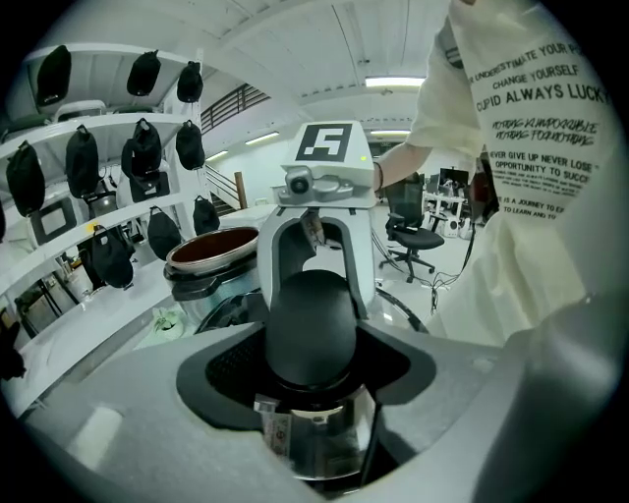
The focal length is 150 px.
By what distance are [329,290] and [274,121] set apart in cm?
485.0

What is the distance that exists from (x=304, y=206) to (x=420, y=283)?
1.69 metres

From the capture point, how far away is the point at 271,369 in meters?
0.08

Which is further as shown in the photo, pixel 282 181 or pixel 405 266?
pixel 282 181

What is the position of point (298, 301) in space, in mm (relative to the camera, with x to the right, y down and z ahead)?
(-8, 38, 108)

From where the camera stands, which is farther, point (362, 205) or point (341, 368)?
point (362, 205)

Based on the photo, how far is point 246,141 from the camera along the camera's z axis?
388.3 centimetres

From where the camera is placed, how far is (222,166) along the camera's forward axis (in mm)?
4442

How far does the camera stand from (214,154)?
424.9cm

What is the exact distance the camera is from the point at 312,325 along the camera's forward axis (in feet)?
0.31

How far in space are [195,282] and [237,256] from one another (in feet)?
0.27

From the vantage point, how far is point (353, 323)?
0.312 ft

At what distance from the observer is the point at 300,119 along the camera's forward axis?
10.789 ft

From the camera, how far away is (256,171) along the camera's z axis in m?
4.34

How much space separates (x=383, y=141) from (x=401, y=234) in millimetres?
4708

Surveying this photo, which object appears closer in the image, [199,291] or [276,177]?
[199,291]

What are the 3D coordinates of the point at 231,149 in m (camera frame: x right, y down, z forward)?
(-2.659, -3.458, 4.172)
